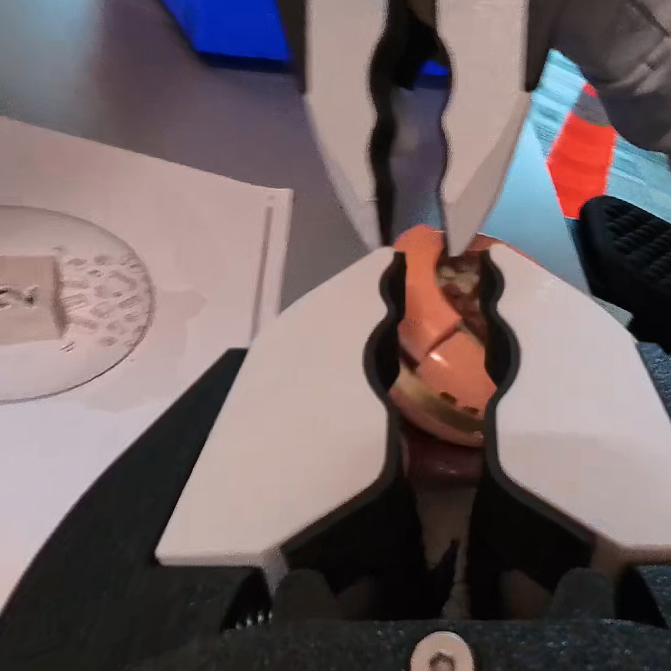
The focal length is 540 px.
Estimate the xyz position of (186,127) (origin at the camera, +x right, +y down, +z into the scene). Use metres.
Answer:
(-0.074, -0.111, 0.302)

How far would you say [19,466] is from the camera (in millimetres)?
181

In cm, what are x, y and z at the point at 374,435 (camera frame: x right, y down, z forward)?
(0.7, 1.4, 8.0)

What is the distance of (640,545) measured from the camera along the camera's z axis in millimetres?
59

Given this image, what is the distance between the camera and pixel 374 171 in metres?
0.170

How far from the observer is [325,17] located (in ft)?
0.542

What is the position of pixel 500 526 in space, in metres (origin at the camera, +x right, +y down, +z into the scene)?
(0.024, 0.026, 0.074)

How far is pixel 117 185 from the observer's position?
26.1cm

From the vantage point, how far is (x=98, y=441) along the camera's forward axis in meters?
0.191

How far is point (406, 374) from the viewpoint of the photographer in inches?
6.32

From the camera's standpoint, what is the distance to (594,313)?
0.306 feet

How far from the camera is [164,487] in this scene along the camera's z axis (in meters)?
0.079
